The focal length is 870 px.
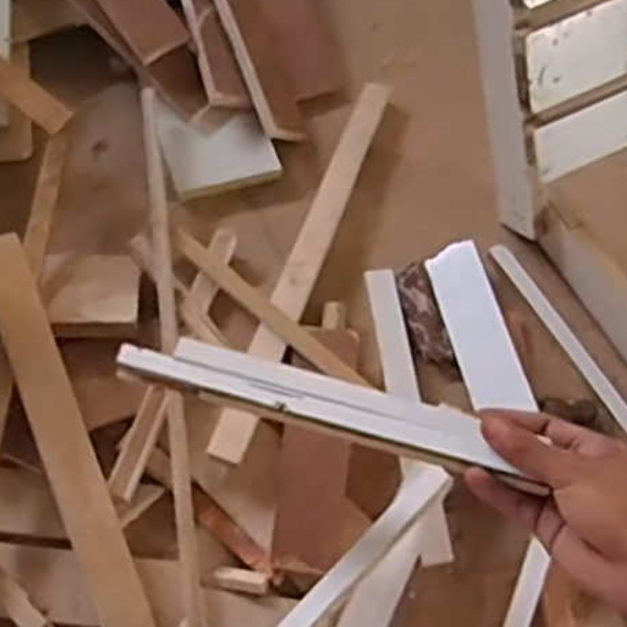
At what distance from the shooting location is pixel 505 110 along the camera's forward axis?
739mm

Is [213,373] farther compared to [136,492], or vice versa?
[136,492]

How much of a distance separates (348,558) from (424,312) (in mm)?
246

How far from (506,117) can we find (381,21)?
0.254 metres

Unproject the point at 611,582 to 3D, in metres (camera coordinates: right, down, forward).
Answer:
(0.173, 0.157, 0.523)

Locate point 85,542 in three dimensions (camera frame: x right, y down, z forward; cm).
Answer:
(-16.8, 16.9, 63.3)

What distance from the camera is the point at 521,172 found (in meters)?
0.762

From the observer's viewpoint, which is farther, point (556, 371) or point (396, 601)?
point (556, 371)

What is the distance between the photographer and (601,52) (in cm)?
71.4

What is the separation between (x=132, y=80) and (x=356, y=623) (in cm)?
54.7

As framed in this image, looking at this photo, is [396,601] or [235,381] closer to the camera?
[235,381]

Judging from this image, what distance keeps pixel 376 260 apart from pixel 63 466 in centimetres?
32.6

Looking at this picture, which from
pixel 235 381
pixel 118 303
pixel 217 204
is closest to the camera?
pixel 235 381

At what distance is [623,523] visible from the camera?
19.91 inches

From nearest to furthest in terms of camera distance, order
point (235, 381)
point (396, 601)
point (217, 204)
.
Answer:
1. point (235, 381)
2. point (396, 601)
3. point (217, 204)

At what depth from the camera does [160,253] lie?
74.0 centimetres

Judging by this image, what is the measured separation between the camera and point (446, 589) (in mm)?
678

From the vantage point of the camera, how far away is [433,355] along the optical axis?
29.67 inches

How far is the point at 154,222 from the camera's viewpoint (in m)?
0.753

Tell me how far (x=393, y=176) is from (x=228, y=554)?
38.6 cm

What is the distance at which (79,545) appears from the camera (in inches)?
24.92

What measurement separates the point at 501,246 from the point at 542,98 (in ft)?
0.473

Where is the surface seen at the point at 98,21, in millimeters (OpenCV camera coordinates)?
(-204, -277, 810)
